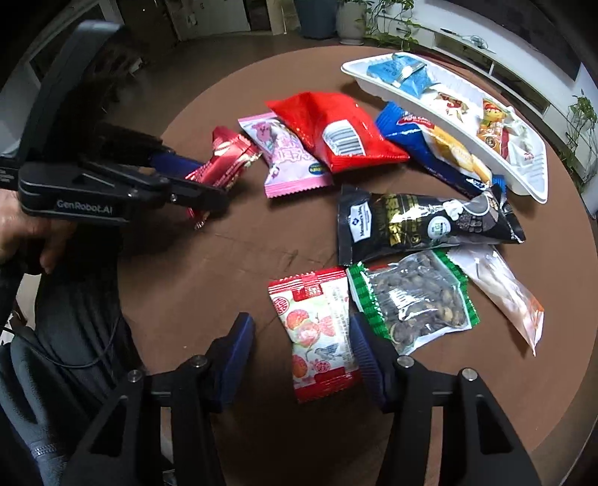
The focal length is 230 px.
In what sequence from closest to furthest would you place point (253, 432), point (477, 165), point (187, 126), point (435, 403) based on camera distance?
1. point (435, 403)
2. point (253, 432)
3. point (477, 165)
4. point (187, 126)

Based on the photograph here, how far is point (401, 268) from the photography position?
12.5 centimetres

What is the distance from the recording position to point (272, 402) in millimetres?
109

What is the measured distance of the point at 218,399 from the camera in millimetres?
63

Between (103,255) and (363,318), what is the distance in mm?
223

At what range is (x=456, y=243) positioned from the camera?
0.397ft

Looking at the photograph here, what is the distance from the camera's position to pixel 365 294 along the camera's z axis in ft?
0.391

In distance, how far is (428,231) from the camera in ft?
0.374

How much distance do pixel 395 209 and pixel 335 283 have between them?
0.053 metres

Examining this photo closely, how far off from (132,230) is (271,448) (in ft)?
0.665

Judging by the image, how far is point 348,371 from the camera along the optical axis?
4.32 inches

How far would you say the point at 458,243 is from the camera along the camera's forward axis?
121 mm

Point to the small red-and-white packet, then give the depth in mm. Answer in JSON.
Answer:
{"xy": [318, 329], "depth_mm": 116}

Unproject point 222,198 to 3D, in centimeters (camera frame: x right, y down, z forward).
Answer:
(-5.1, -4.0, 14.4)

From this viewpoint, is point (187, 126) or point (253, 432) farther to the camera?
point (187, 126)

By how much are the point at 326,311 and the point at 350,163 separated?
88 millimetres

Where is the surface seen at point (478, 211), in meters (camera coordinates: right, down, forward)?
(0.109, -0.028, 0.106)

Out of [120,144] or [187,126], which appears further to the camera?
[187,126]
